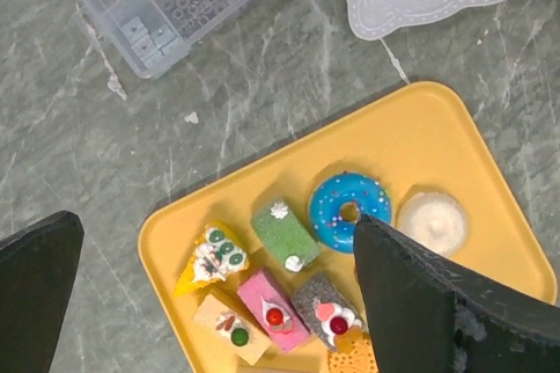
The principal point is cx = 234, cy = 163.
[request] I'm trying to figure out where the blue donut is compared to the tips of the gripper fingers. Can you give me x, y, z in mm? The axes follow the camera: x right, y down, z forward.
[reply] 98, 3, 260
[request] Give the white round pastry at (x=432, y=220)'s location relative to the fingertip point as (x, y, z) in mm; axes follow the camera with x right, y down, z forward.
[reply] 166, 29, 254
